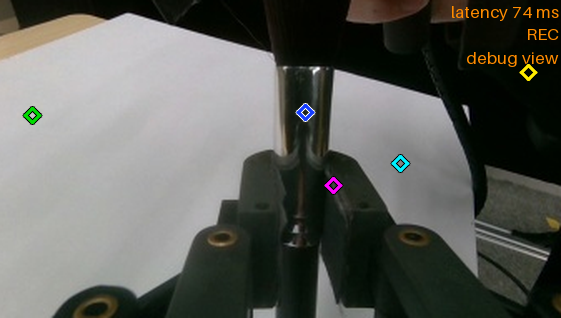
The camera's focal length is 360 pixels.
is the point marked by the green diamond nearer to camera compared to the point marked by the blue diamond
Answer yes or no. No.
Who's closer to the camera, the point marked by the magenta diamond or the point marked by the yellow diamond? point marked by the magenta diamond
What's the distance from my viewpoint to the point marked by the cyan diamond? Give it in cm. 33.8
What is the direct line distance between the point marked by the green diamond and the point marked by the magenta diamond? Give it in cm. 33.0
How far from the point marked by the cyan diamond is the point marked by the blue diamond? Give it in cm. 27.3
